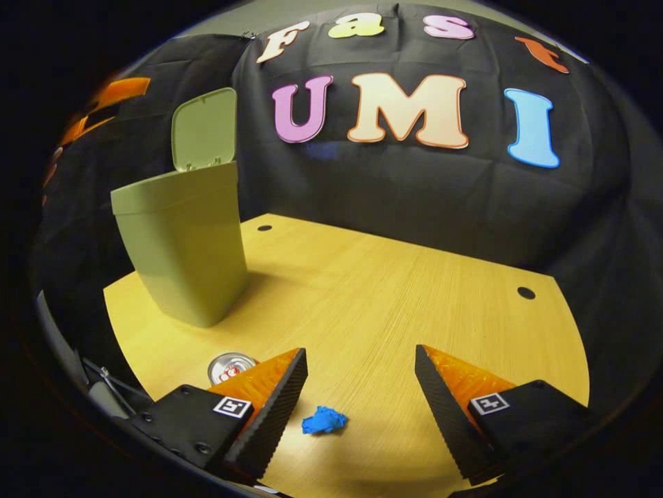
(1) Which is nearer to us in this shot, the wooden desktop seen at (403,290) or pixel (185,349)? Answer in a sentence.
Solution: Pixel (185,349) is in front.
(2) Need depth of pixel (213,127) from the camera. Give it in millimeters. Tell me briefly.
Solution: Estimated at 346 millimeters.
(3) What is the direct line distance between pixel (401,405) and the wooden desktop seen at (403,290) in millimeters? Answer in a sentence.
Solution: They're about 287 millimeters apart.
(4) By what amount is pixel (401,405) deeper than pixel (227,386) in millimeters? Answer in a sentence.
Solution: I'd say 124 millimeters.
